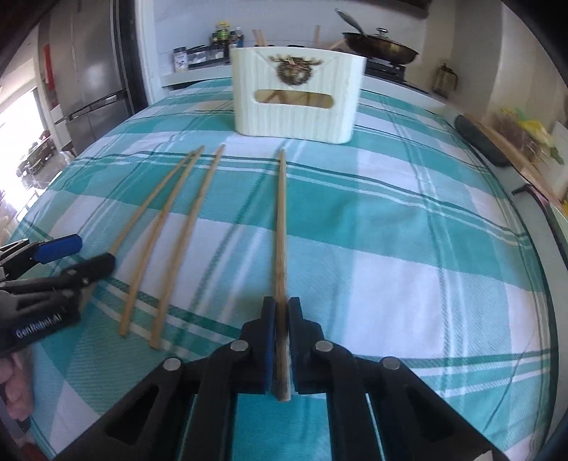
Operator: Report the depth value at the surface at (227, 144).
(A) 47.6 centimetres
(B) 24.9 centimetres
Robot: B
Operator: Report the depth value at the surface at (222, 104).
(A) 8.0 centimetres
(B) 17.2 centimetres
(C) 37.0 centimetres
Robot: C
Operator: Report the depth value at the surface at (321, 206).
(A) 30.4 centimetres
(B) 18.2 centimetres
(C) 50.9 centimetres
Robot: B
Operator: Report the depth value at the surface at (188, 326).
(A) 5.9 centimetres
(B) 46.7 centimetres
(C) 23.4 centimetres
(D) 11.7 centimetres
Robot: D
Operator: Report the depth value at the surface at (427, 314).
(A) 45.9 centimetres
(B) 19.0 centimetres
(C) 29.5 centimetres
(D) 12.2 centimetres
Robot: D
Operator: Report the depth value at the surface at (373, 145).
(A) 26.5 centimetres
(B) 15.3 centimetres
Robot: A
